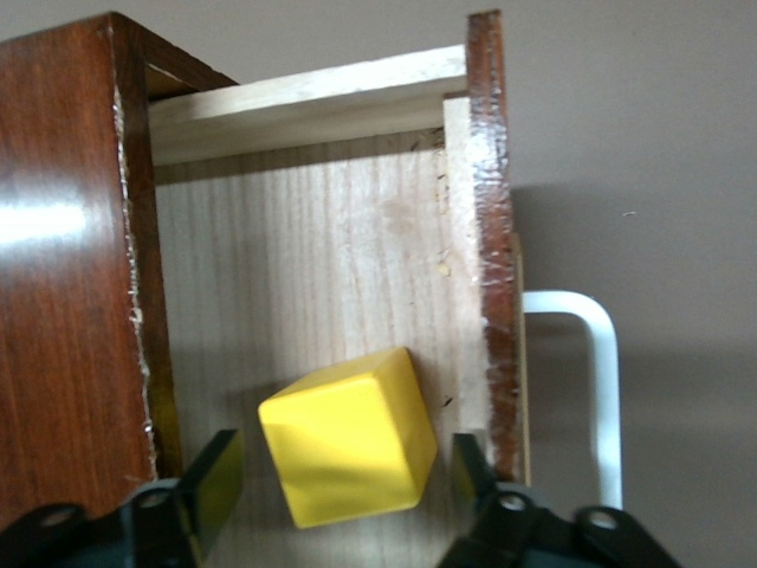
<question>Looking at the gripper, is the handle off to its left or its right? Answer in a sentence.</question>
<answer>Relative to the end effector, the handle falls on the right.</answer>
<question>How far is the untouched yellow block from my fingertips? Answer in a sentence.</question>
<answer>The untouched yellow block sits 15 millimeters from the gripper's fingertips.</answer>
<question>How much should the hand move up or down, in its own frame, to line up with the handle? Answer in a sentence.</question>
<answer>In the tool frame, the up-or-down offset from the tool line to the handle is 55 millimeters up.</answer>
